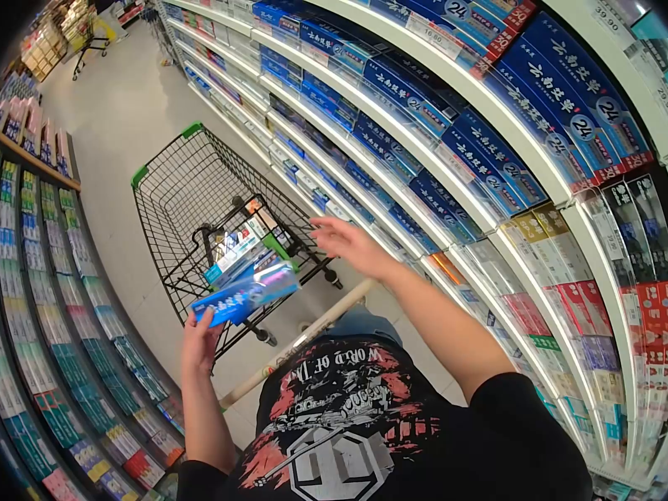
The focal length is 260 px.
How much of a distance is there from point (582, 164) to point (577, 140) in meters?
0.039

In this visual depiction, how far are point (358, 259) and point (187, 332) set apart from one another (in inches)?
14.35

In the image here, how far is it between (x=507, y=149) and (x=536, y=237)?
0.659ft

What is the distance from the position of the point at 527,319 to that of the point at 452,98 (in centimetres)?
64.8

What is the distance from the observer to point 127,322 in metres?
1.165

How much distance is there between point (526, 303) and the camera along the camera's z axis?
570 millimetres

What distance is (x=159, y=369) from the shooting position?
46.07 inches

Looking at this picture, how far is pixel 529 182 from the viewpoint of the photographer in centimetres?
35.2

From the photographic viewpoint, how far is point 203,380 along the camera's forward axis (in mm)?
402

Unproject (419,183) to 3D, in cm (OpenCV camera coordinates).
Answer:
(22.3, -17.9, 64.0)

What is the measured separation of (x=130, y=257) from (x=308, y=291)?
120.7 centimetres

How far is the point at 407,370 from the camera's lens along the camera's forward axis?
362 mm

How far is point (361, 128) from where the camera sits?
2.120 feet

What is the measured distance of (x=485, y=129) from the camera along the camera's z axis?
35.6cm

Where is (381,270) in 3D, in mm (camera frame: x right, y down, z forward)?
(73, 31, 392)

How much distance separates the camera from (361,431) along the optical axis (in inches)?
9.54

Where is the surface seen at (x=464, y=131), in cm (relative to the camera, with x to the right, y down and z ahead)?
(23.7, -22.4, 39.6)

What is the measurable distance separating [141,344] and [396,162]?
168.1cm
